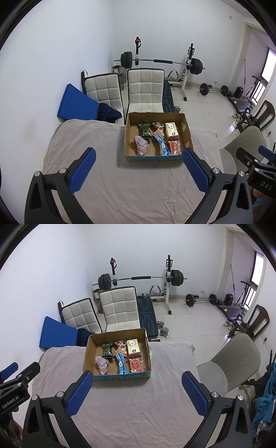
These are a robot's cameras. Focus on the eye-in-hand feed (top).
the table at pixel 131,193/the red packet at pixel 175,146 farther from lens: red packet
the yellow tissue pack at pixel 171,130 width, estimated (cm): 7.1
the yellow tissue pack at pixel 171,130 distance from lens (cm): 59.0
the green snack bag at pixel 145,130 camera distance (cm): 62.5
